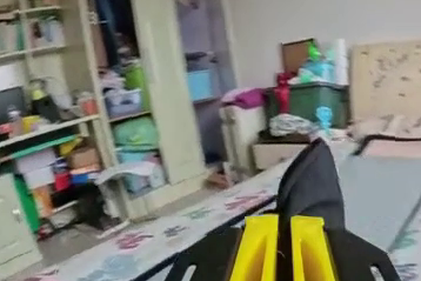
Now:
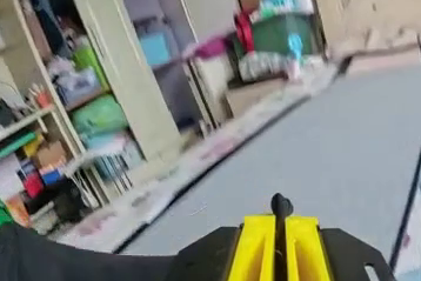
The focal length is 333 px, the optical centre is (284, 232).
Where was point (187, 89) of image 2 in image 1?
[219, 130]
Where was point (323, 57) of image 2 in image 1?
[347, 132]
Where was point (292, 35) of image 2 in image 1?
[323, 106]
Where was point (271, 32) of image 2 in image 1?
[305, 97]
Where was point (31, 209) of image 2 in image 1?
[55, 202]
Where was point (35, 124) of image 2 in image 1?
[77, 127]
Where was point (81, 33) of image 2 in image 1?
[135, 53]
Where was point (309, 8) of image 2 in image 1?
[344, 83]
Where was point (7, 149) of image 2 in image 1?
[47, 144]
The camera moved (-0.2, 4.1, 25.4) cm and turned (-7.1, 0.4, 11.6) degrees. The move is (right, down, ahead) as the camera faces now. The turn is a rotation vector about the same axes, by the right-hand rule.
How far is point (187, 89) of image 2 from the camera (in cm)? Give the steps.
Match in image 1: (219, 130)
Lens distortion: too large to triangulate
Depth by eye ≈ 345.5 cm
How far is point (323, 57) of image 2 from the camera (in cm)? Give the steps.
Match in image 1: (347, 132)
Lens distortion: too large to triangulate
Depth by eye ≈ 226.8 cm
